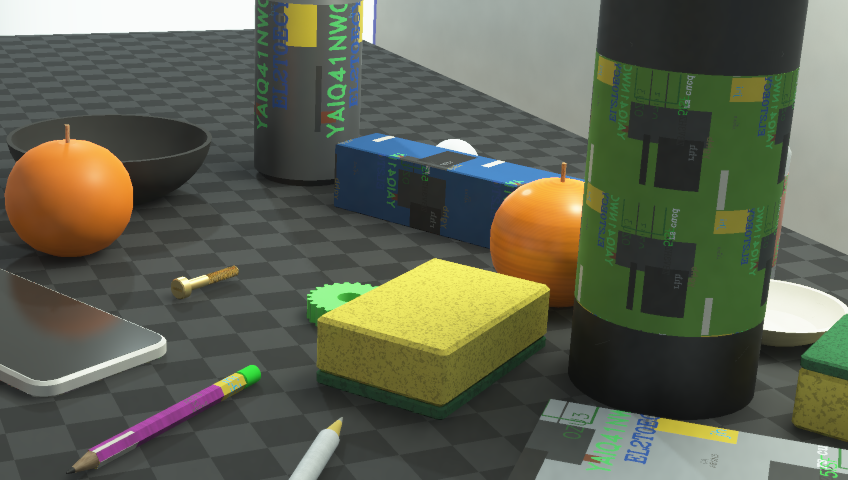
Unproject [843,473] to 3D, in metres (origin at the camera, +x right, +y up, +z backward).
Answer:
(0.166, -0.092, -0.511)

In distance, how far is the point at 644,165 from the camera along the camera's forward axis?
0.55m

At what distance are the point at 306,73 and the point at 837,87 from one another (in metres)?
0.36

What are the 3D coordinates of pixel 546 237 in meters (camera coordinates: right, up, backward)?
(0.063, 0.001, -0.663)

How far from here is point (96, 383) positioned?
0.58m

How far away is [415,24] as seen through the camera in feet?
4.92

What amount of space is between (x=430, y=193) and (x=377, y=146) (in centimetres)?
5.8

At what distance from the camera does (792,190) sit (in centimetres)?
94.0

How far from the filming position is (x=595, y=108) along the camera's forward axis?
56.7 cm

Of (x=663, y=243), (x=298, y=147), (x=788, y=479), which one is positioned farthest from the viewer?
(x=298, y=147)

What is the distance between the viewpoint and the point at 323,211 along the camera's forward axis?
84.7 centimetres

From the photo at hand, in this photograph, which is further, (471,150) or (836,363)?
(471,150)

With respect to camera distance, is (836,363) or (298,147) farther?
(298,147)

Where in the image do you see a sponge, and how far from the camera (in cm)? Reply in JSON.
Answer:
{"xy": [432, 337], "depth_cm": 56.6}

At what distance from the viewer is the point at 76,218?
0.71m

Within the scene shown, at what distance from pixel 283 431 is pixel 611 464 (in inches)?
5.46

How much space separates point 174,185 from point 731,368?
402 mm

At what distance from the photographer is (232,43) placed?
1.43m
